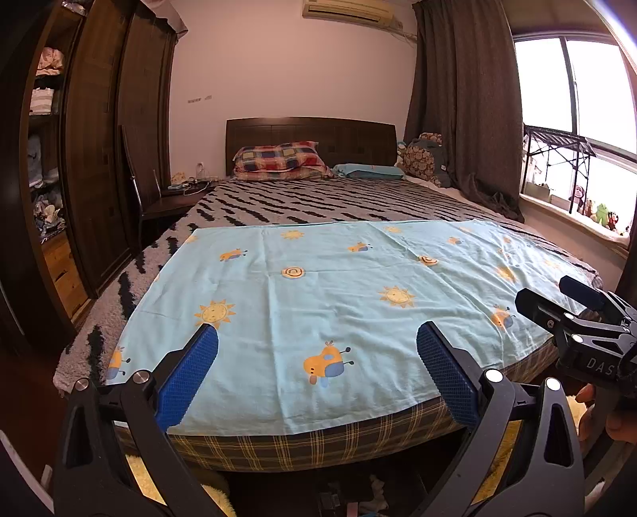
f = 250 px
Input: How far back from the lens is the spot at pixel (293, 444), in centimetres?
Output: I'd say 20 centimetres.
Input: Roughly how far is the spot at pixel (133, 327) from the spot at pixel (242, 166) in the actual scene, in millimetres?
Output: About 1465 millimetres, straight-line.
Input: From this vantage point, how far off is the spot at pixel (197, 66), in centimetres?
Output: It's about 142 centimetres away.
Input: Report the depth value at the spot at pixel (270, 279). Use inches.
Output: Depth: 17 inches.
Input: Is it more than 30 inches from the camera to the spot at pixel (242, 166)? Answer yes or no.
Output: yes
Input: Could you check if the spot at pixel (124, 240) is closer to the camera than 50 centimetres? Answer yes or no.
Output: no
